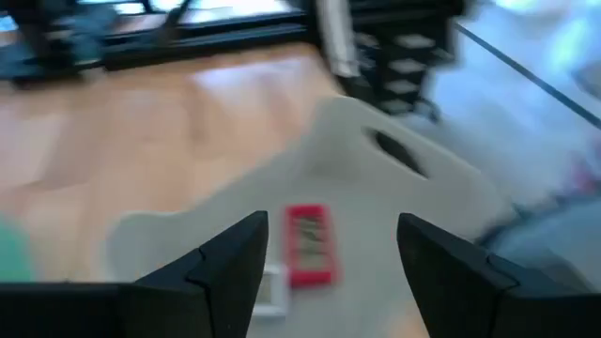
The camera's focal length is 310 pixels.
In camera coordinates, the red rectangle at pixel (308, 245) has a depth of 23 centimeters.
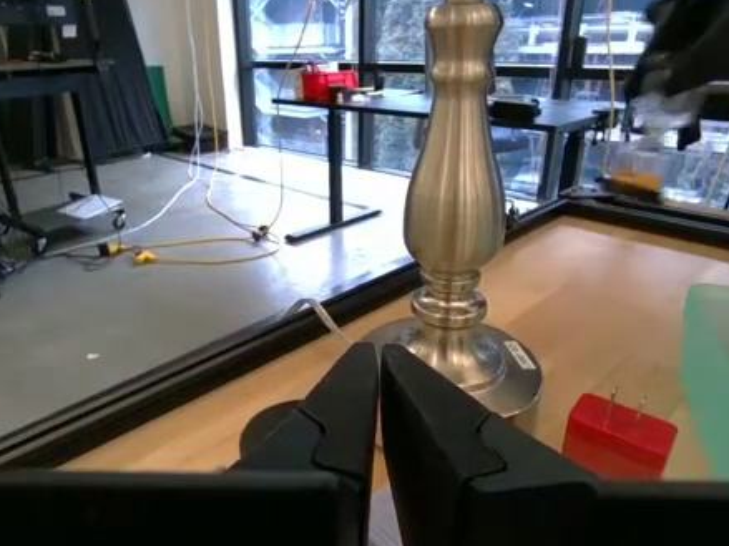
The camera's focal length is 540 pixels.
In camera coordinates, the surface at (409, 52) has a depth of 383 centimeters.
